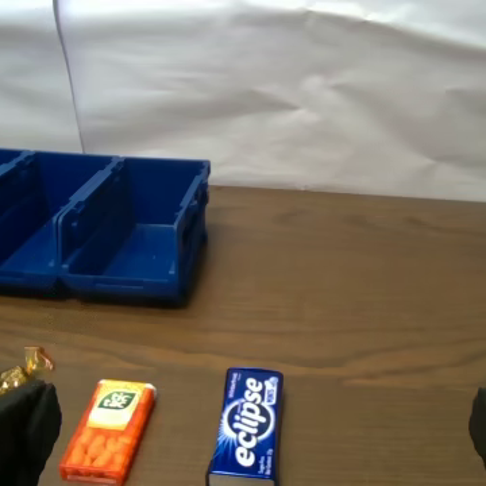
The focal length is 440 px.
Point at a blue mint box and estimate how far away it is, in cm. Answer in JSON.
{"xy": [243, 463], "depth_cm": 24.2}
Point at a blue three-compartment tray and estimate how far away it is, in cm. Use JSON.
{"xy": [12, 215], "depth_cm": 44.0}
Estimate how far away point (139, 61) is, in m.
0.54
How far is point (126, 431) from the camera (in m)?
0.26
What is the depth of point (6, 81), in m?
0.56
